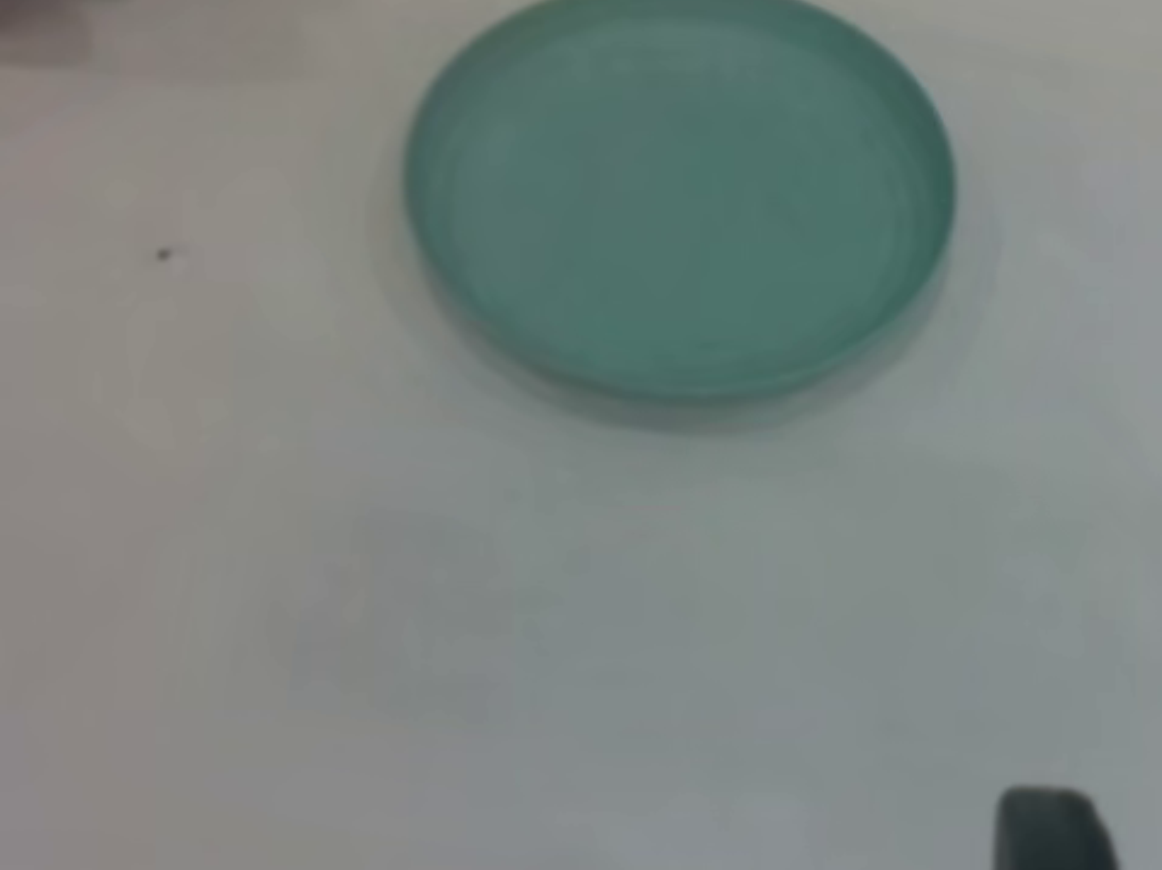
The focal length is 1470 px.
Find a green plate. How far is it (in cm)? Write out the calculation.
Position in the image: (681, 188)
Edges: (404, 189), (956, 189)
Span in the image = 956 − 404 = 552 px
Actual span ≈ 20.6 cm
Distance from the camera = focal length × actual span / span in the image = 1470 × 20.6 / 552 = 54.9 cm
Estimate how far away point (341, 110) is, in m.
0.583
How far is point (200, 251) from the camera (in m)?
0.543
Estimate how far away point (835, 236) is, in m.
0.558
